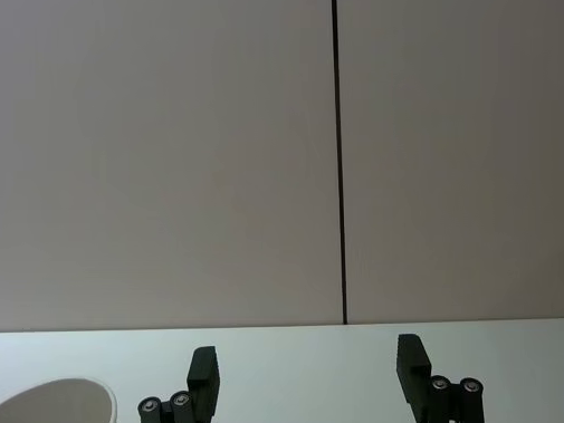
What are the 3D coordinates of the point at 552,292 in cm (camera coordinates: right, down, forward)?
(29.5, 8.9, 46.5)

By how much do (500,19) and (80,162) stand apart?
405mm

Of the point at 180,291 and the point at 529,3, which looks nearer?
the point at 529,3

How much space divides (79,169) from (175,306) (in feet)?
0.60

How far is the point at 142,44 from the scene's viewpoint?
394mm

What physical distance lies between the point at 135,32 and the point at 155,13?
0.03 meters

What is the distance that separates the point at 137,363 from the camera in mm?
474

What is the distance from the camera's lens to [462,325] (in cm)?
48.2

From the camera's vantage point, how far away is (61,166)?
0.45 m

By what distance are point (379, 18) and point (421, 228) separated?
0.20 m

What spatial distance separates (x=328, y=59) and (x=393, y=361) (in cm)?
30.3

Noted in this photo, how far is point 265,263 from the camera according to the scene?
1.568ft

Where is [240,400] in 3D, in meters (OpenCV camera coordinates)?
(-0.040, 0.182, 0.418)

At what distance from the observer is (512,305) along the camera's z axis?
47.5 cm

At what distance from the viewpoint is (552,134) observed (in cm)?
39.3

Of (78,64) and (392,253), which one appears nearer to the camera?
(78,64)

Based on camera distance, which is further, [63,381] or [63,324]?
[63,324]

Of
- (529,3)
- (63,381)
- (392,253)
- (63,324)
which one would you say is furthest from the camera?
(63,324)

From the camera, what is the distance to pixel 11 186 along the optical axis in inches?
18.16

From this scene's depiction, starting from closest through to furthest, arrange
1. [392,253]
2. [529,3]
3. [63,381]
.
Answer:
[63,381], [529,3], [392,253]

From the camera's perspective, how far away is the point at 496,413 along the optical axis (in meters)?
0.38

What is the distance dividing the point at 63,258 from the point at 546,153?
510 millimetres

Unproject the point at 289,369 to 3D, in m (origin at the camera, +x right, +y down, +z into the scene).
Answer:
(0.008, 0.163, 0.447)
